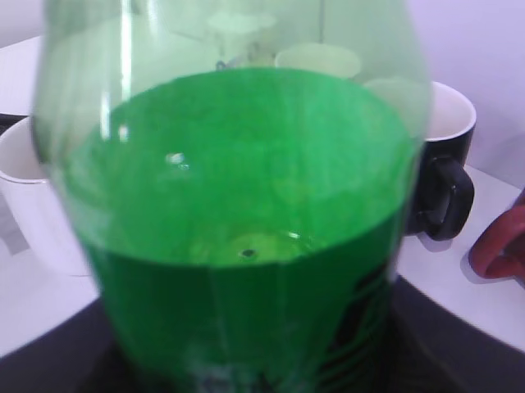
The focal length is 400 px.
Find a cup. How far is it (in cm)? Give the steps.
Pixel: (444, 194)
Endpoints: (435, 240), (462, 94)
Apparent size = √((462 − 435)² + (240 − 94)²) = 148 px
Real size ≈ 10.5 cm
Distance = focal length × real size / apparent size = 400 × 10.5 / 148 = 28.4 cm
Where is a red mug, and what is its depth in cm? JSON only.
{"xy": [496, 257], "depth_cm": 26.0}
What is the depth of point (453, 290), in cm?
25.8
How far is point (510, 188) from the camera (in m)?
0.343
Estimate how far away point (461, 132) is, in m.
0.264
